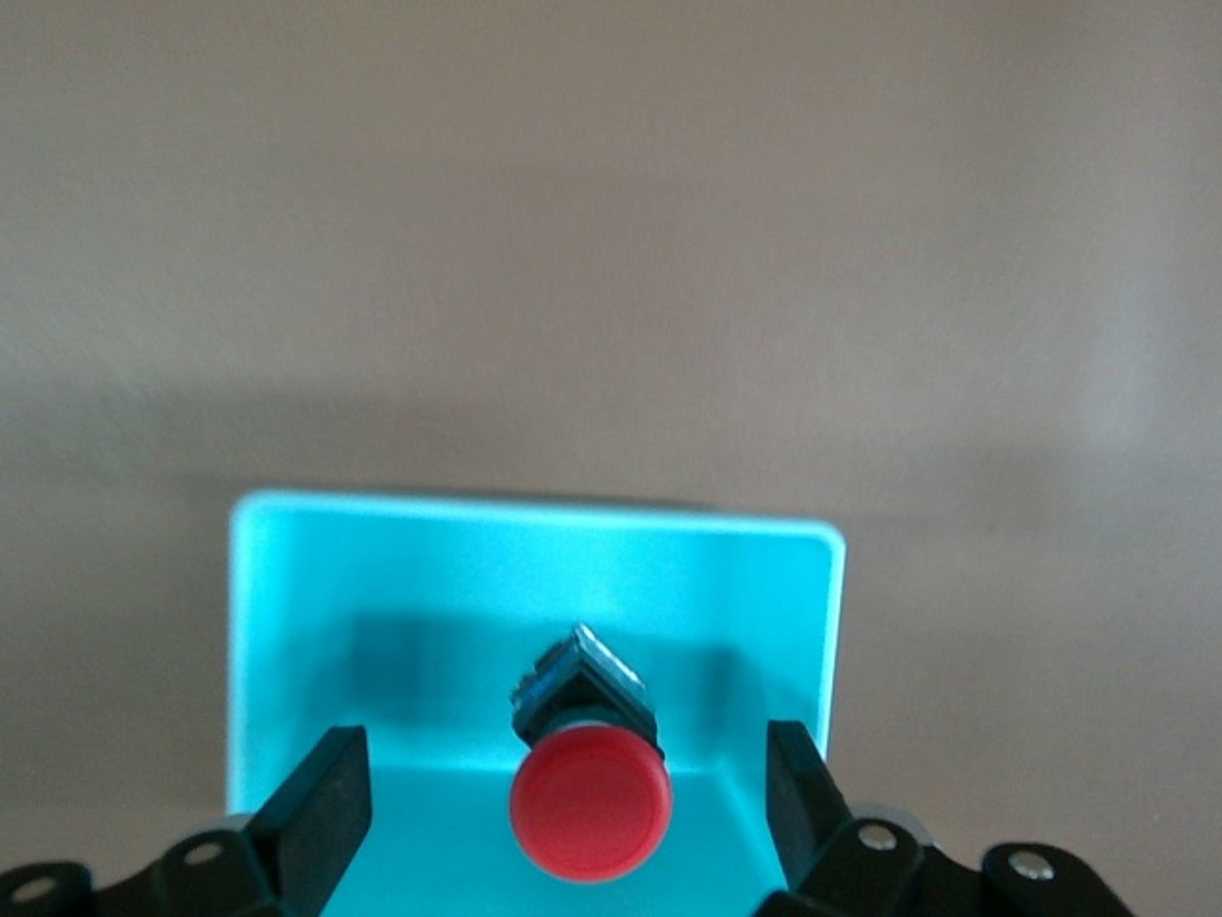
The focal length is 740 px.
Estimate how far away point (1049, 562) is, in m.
0.259
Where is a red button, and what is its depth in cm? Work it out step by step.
Location: (592, 797)
Opposite edges: (510, 803), (671, 803)
Apparent size = 671 − 510 = 161 px
Physical size ≈ 3.7 cm
Distance = focal length × physical size ÷ apparent size = 740 × 3.7 ÷ 161 = 17.0 cm
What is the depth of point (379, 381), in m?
0.237
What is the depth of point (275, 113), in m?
0.229
